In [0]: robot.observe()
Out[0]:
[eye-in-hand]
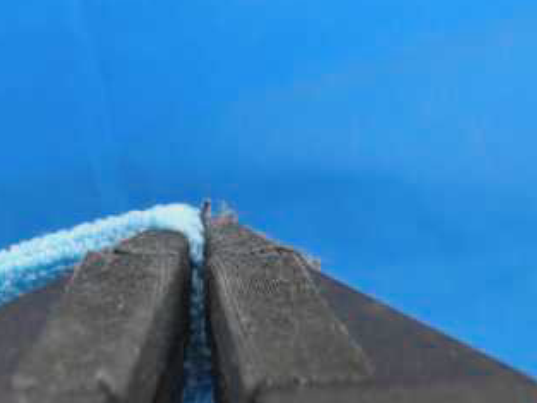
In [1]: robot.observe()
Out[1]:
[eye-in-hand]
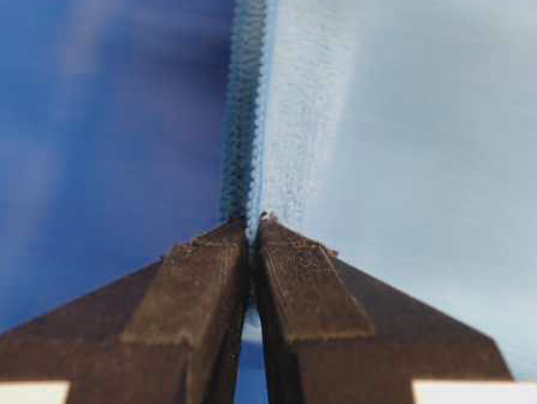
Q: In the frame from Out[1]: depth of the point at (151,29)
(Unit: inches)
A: around 9.6 in
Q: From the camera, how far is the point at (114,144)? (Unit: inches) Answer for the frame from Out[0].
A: around 12.4 in
